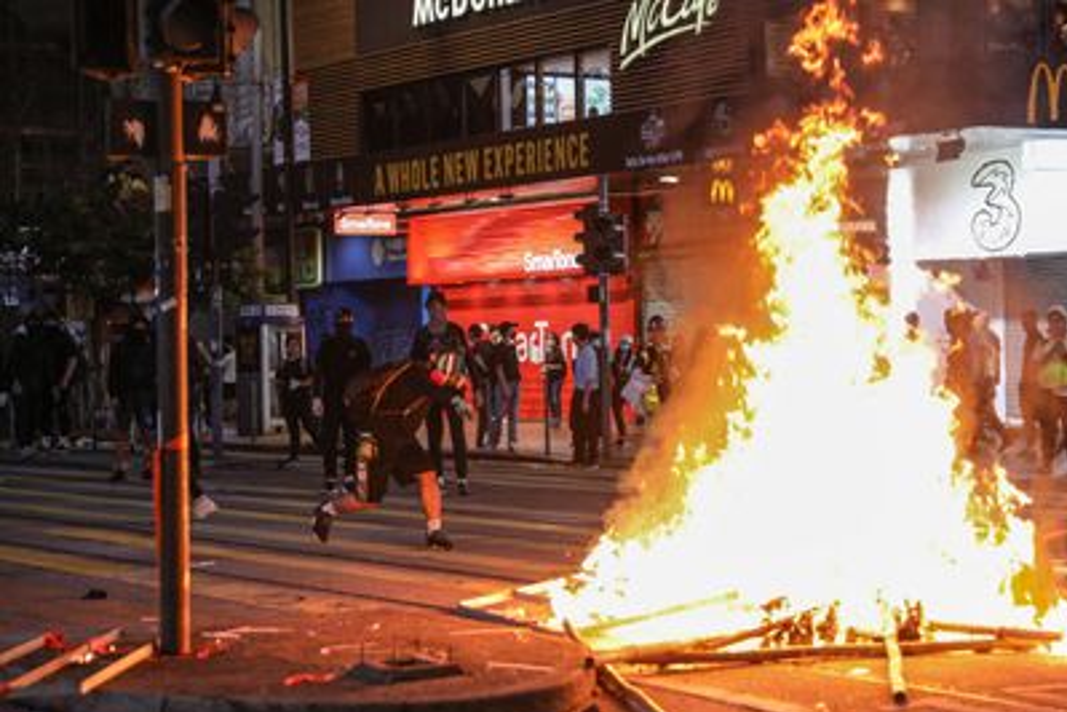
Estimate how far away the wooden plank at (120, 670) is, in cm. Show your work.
Edges: (77, 691), (155, 646)
Real size ≈ 38.0 cm
Apparent size = √((155 − 77)² + (691 − 646)²) = 90 px
Focal length ≈ 1880 px
Distance = focal length × real size ÷ apparent size = 1880 × 38.0 ÷ 90 = 793.8 cm
